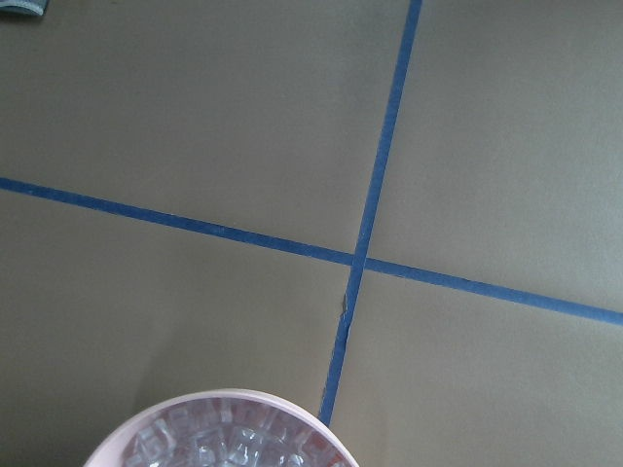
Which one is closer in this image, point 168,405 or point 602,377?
point 168,405

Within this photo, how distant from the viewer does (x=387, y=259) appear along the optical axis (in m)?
0.376

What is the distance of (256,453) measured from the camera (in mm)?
300

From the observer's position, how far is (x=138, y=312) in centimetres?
37.9

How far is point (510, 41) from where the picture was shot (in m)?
0.387

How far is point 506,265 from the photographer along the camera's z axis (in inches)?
14.64

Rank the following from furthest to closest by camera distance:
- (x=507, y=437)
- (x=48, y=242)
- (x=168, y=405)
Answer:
1. (x=48, y=242)
2. (x=507, y=437)
3. (x=168, y=405)

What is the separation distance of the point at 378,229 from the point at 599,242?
182 millimetres

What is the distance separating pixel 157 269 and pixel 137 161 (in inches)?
3.72

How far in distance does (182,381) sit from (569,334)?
1.050 ft

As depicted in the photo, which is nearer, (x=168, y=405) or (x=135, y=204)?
(x=168, y=405)

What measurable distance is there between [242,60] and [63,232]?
0.214 m

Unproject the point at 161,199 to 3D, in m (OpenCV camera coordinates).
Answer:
(-0.130, -0.028, 0.386)

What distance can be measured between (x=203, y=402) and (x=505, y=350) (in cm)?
24.0

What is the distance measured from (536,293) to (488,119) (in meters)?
0.151

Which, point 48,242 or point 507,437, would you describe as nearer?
point 507,437

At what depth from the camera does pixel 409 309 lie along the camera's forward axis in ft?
1.219

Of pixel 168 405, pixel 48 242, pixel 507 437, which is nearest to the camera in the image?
pixel 168 405

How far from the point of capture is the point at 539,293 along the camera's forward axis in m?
0.369

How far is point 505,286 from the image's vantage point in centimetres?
37.1

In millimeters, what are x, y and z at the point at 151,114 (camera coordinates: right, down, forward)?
(-141, -103, 393)

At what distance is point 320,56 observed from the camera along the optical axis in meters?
0.392

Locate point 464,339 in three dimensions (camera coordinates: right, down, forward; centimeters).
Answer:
(12.4, 8.8, 36.8)
